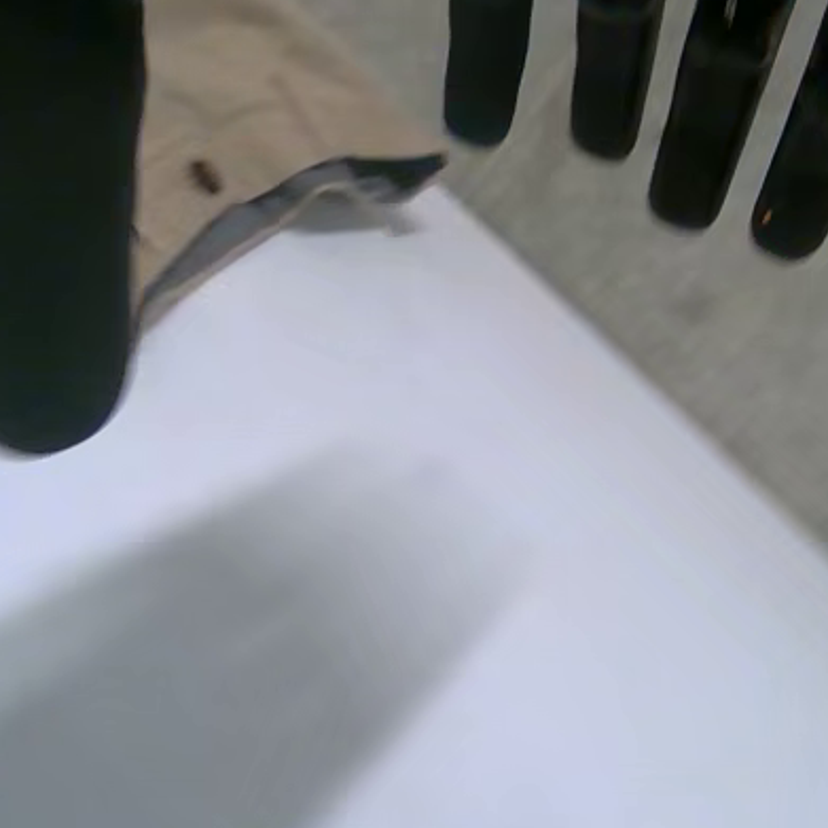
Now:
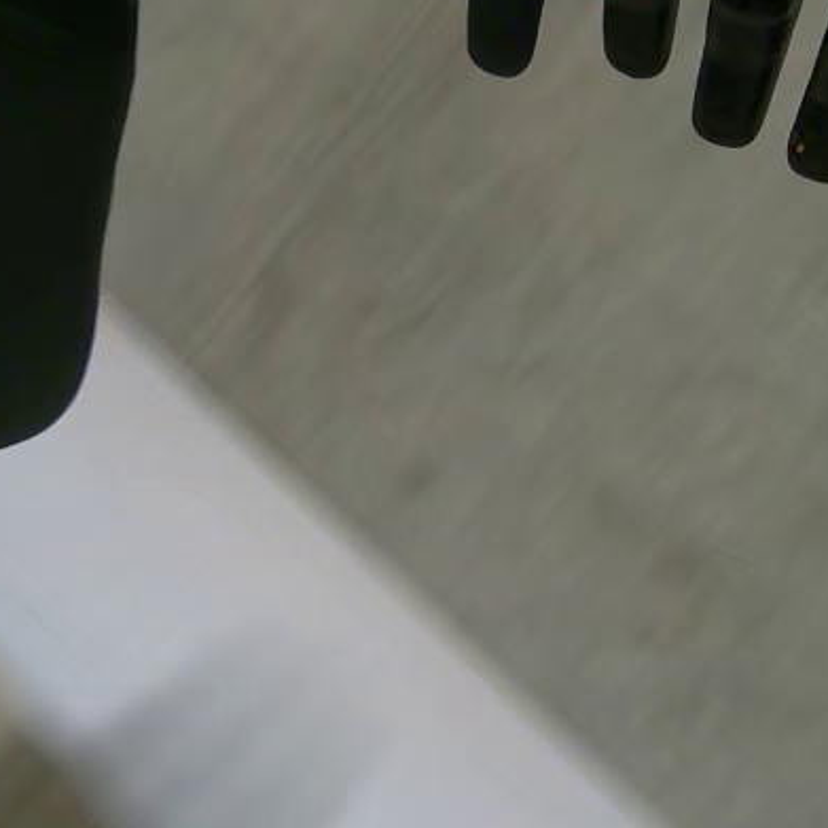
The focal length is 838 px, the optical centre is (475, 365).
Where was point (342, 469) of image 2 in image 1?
[617, 300]
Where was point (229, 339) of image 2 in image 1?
[508, 178]
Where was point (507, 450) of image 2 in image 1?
[788, 279]
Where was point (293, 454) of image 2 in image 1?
[570, 287]
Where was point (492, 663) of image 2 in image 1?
[763, 487]
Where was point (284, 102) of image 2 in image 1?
out of view
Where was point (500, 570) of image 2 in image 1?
[776, 398]
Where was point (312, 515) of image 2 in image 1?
[590, 344]
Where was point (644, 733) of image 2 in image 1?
out of view
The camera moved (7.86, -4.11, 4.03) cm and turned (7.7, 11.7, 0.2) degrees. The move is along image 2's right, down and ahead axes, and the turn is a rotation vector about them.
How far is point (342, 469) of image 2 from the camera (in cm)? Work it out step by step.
Same point in image 1: (617, 300)
Lens distortion: small
Without the rotation = (617, 300) rotated by (-7.7, -11.7, -0.2) degrees = (444, 413)
Shift in x = 444 - 342 = 102 px
Pixels from centre = 444 - 475 = -31 px
Depth = (focal length * move right - pixels from centre * move ahead) / shift = (838 * 7.86 - (-31) * 4.03) / 102 = (6586.68 - (-124.93)) / 102 = 6711.61 / 102 = 65.8 cm
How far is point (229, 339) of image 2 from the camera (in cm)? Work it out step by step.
Same point in image 1: (508, 178)
Lens distortion: small
Without the rotation = (508, 178) rotated by (-7.7, -11.7, -0.2) degrees = (336, 292)
Shift in x = 336 - 229 = 107 px
Pixels from centre = 336 - 475 = -139 px
Depth = (focal length * move right - pixels from centre * move ahead) / shift = (838 * 7.86 - (-139) * 4.03) / 107 = (6586.68 - (-560.17)) / 107 = 7146.85 / 107 = 66.8 cm
